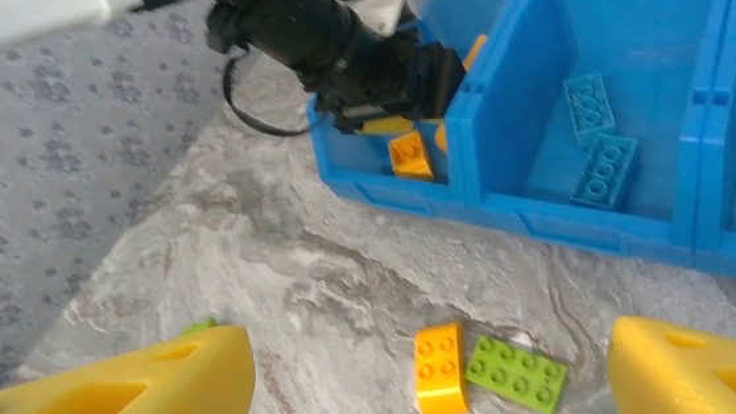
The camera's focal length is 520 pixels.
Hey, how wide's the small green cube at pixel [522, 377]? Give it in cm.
Approximately 3.2 cm.
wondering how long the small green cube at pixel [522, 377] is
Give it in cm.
Roughly 6.3 cm.
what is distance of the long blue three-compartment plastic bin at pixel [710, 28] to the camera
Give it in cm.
Its depth is about 31.9 cm.
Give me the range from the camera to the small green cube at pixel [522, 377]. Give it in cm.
The small green cube at pixel [522, 377] sits about 33.4 cm away.
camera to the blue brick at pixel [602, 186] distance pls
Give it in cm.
It's roughly 38.5 cm from the lens.
